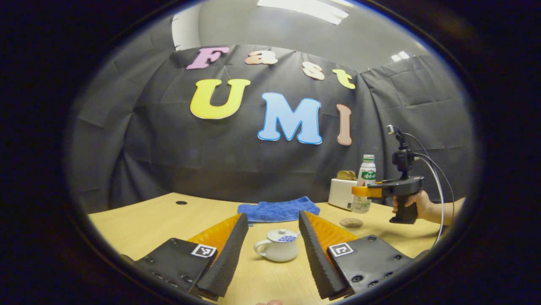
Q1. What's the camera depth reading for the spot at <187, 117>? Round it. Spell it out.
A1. sixty-three centimetres

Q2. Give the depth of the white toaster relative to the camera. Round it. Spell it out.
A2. sixty-two centimetres

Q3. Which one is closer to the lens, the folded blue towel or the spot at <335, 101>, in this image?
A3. the folded blue towel

